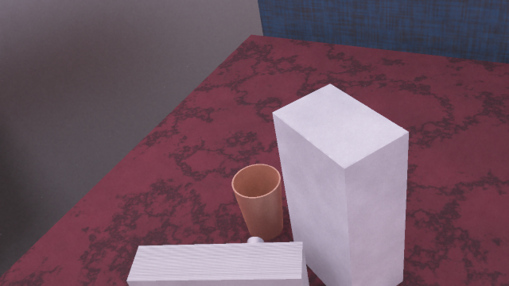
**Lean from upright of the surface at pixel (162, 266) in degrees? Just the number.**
90

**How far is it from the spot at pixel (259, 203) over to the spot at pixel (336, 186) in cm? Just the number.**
13.4

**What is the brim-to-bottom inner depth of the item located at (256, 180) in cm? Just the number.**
6.2

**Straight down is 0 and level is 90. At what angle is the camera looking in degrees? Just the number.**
52

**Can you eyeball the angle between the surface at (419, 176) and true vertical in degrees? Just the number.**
90

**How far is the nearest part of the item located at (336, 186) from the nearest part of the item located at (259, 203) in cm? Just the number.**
2.4

